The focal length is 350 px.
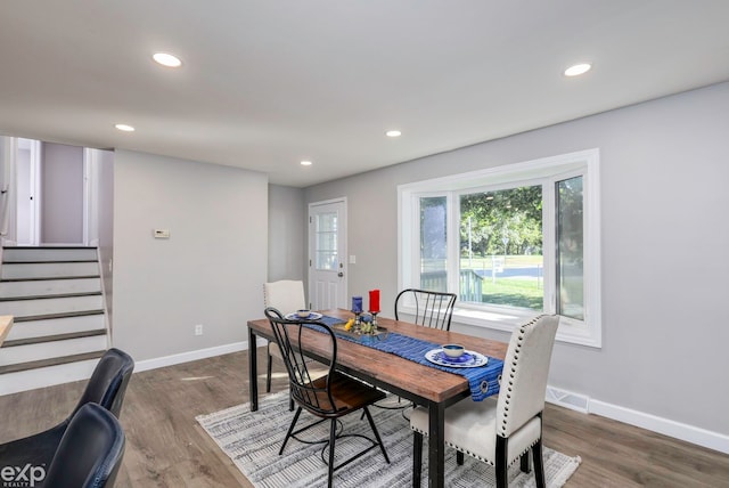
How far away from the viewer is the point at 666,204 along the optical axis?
2439 millimetres

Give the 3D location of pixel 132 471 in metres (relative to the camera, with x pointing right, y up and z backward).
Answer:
(-1.36, -1.33, -2.08)

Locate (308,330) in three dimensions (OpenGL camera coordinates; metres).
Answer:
(-0.41, -0.63, -2.59)

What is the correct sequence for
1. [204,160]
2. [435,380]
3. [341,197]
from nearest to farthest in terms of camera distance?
[435,380], [204,160], [341,197]

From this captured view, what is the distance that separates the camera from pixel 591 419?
268cm

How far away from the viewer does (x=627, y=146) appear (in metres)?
2.61

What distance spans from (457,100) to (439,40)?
0.77 meters

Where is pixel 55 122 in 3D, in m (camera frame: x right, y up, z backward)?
(-2.51, 0.98, -2.87)

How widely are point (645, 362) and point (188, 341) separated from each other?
433 cm

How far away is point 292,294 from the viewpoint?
3465mm

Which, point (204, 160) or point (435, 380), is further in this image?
point (204, 160)

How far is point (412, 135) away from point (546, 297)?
1903mm

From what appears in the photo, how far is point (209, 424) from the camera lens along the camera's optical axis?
259cm

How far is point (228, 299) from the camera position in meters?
4.41

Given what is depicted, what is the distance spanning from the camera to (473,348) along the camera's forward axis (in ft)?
6.91

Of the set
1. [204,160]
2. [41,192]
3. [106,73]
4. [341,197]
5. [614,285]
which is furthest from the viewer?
[41,192]

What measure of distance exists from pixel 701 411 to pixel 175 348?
4.63 m

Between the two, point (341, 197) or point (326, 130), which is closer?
point (326, 130)

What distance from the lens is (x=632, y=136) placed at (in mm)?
2578

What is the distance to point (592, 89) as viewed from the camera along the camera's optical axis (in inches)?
91.2

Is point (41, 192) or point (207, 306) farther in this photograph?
point (41, 192)

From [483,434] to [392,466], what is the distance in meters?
0.77

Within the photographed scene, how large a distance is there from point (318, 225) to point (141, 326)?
2780mm
